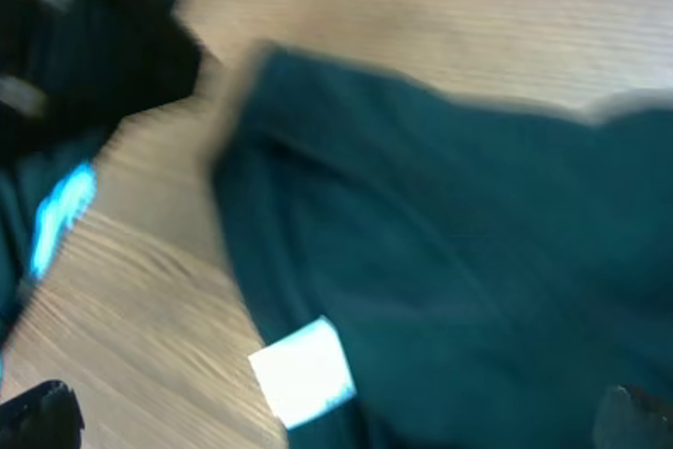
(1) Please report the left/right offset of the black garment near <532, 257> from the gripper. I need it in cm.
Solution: Should be 8.5 centimetres right.
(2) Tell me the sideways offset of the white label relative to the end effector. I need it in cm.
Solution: It's 1.9 centimetres left.
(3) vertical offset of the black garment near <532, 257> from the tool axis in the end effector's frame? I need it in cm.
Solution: Move 4.8 centimetres down.
